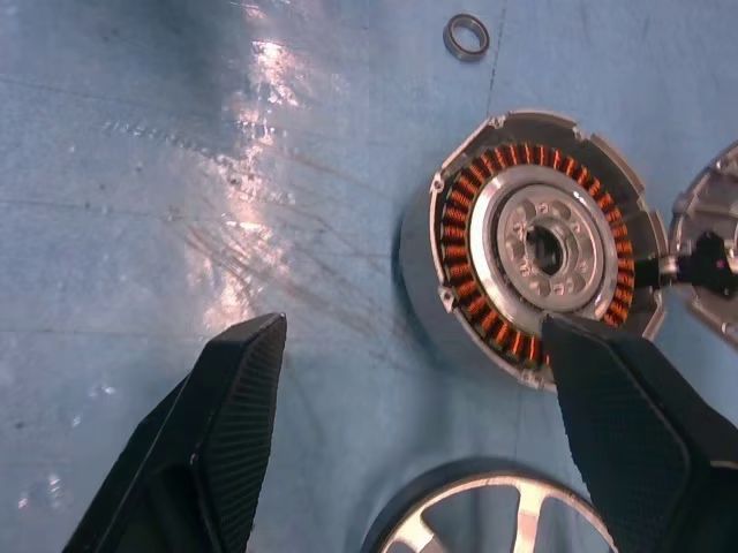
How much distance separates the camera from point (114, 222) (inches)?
5.4 in
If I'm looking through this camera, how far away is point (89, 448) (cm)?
12.3 cm
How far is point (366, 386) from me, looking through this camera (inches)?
6.0 in
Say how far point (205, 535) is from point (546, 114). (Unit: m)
0.165 m
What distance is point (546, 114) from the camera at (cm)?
16.4 cm
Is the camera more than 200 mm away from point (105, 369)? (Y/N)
N
